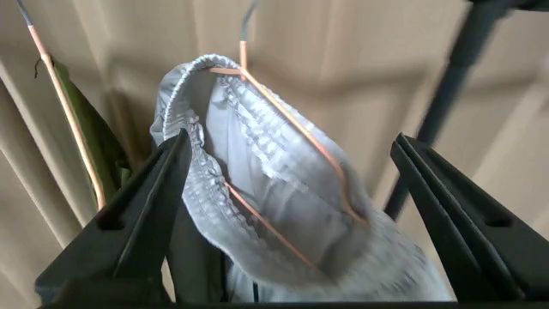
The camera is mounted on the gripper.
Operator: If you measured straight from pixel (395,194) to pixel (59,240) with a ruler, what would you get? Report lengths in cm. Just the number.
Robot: 69.6
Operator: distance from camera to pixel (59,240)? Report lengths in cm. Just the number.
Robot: 61.3
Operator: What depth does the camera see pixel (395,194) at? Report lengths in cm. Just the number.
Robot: 33.1
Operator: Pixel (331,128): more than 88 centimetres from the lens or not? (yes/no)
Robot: No.
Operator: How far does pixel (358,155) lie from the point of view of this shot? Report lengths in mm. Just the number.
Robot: 569
